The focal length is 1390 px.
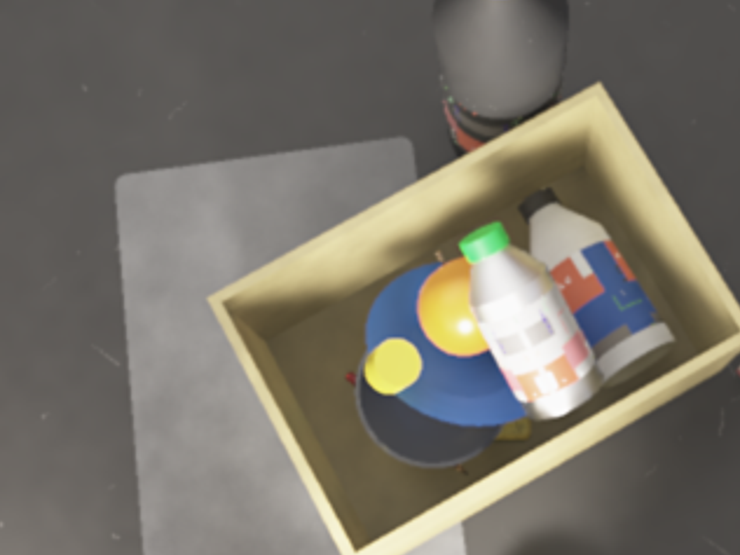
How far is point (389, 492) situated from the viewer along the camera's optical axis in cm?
105.3

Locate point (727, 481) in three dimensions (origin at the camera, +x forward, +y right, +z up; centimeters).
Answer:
(103.2, 26.9, -15.4)

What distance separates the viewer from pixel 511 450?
3.444 feet

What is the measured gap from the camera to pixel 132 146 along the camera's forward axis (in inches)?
44.62

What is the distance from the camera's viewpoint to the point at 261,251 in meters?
1.10

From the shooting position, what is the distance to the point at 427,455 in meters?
1.00

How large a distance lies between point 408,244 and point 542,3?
0.25 m

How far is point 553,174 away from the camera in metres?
1.07

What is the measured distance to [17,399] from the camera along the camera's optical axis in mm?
1100

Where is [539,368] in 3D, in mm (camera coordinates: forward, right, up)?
(898, 110, -60)

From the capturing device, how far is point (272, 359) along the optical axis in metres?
1.07
